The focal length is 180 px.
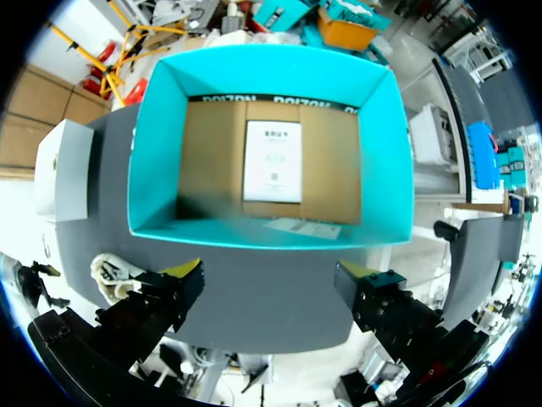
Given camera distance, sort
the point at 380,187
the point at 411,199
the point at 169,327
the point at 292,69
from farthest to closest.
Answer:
1. the point at 380,187
2. the point at 292,69
3. the point at 411,199
4. the point at 169,327

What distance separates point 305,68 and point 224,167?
24.2cm

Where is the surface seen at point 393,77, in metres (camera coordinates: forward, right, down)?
(0.196, 0.209, -0.210)

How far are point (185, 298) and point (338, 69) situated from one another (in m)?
0.35

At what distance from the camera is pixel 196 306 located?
1.147ft

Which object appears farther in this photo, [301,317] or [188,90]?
[301,317]

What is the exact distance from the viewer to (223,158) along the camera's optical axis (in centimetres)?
34.6

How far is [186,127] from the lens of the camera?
342mm

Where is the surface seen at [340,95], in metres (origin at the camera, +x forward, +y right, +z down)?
(0.295, 0.140, -0.210)

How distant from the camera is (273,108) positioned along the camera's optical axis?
34.5cm

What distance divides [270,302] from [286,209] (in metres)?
0.21

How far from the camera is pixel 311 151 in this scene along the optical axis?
0.35 metres

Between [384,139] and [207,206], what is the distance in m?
0.36

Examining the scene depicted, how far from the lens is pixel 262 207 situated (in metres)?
0.35

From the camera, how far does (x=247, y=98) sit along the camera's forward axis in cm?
33.0

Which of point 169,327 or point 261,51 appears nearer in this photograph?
point 169,327

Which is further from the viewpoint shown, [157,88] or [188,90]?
[188,90]

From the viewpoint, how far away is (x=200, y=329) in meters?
0.35

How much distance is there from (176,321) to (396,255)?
0.64 metres

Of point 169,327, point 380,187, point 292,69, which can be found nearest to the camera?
point 169,327

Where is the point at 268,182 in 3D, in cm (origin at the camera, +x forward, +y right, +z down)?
(34.8, -0.5, -3.5)

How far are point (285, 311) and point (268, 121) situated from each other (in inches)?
16.45

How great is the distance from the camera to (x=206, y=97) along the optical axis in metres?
0.33
